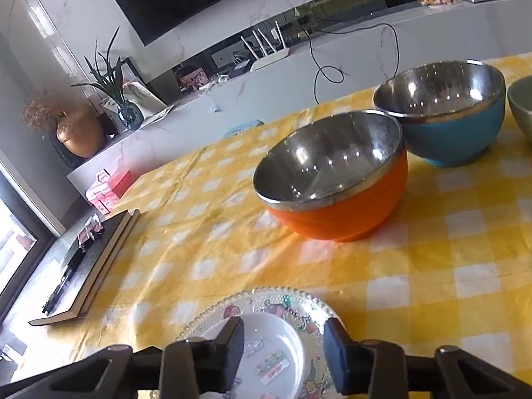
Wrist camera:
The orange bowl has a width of 11 centimeters.
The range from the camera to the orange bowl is 29 centimeters.
